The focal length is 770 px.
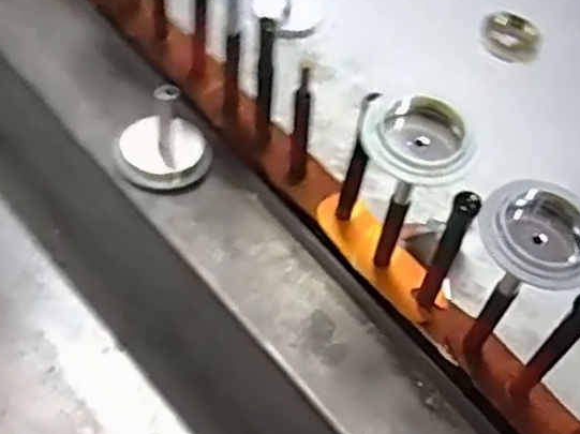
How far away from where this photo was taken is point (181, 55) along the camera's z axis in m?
0.745

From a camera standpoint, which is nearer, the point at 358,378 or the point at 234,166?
the point at 358,378

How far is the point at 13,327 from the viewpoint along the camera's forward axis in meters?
0.799

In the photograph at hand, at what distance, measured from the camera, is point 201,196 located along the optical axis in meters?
0.692

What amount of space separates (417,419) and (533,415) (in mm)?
91

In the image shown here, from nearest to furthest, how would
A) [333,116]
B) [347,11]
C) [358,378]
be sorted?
[358,378], [333,116], [347,11]

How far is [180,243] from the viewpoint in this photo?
0.652m

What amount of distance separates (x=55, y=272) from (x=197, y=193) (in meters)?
0.224

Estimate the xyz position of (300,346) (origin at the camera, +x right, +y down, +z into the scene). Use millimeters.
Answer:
(9, 105, 625)

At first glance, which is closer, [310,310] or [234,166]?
[310,310]

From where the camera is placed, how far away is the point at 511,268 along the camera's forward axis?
469 mm

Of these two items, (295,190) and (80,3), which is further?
(80,3)

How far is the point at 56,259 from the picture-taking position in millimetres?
844

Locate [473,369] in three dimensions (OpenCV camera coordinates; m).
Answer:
(0.148, 0.123, 0.608)

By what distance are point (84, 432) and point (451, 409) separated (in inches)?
13.95

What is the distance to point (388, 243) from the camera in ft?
2.050

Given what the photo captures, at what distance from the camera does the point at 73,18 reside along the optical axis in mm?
792

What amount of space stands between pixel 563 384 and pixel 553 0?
0.474m

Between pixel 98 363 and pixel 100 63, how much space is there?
0.291 meters

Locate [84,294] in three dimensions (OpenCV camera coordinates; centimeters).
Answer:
(-21.0, 8.0, 82.3)

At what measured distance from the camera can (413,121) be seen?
0.529 metres

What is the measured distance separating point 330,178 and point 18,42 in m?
0.324

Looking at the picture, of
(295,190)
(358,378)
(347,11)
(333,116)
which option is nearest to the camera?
(358,378)
